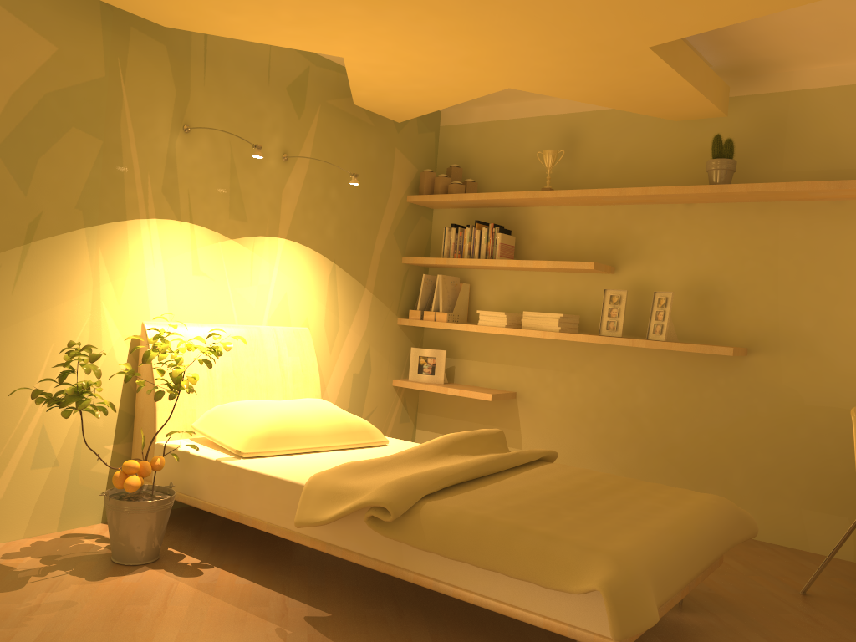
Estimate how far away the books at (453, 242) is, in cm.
474.2
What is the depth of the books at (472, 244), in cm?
466.0
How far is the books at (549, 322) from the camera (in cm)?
434.6
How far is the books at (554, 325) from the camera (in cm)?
434.1
